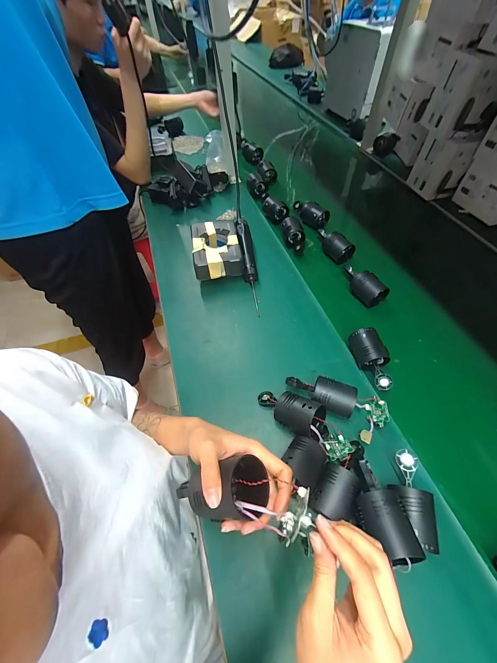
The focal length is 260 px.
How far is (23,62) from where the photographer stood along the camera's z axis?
1.148ft

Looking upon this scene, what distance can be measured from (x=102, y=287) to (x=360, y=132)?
121.1 centimetres

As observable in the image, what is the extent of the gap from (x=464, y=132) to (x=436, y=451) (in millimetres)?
826

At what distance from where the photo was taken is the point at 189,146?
1.115 meters

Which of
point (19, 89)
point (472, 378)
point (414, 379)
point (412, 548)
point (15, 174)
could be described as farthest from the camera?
point (414, 379)

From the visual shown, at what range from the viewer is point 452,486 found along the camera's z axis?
1.679 feet

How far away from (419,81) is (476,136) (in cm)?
23.2

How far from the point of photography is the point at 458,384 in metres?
0.506

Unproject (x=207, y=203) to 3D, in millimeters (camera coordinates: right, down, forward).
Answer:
(-135, -423, 859)

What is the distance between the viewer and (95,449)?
0.808 feet

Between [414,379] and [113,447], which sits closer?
[113,447]

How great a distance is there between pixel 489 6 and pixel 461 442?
99.5 cm

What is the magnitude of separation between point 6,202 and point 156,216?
1.566 ft

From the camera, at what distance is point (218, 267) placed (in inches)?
23.36

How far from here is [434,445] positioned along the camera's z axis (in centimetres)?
54.0

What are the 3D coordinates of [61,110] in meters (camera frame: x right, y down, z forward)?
(-0.290, -0.342, 0.403)

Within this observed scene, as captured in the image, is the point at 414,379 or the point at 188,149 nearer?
the point at 414,379

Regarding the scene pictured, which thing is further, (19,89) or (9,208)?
(9,208)

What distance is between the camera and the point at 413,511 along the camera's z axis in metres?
0.330

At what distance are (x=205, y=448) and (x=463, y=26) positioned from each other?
1.111 meters

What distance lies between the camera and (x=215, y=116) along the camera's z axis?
1134 mm

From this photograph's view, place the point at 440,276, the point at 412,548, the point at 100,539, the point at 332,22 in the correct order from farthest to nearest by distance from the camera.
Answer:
1. the point at 332,22
2. the point at 440,276
3. the point at 412,548
4. the point at 100,539

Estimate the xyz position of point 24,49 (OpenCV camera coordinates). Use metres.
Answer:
(-0.294, -0.370, 0.342)
